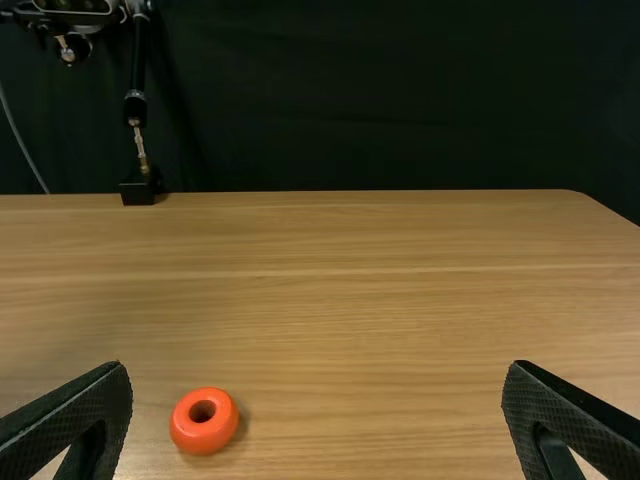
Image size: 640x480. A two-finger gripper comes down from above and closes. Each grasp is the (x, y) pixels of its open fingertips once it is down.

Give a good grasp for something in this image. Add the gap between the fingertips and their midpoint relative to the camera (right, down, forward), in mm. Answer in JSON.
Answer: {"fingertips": [[155, 445], [255, 411]], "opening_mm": 65, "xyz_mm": [-71, 124, 256]}

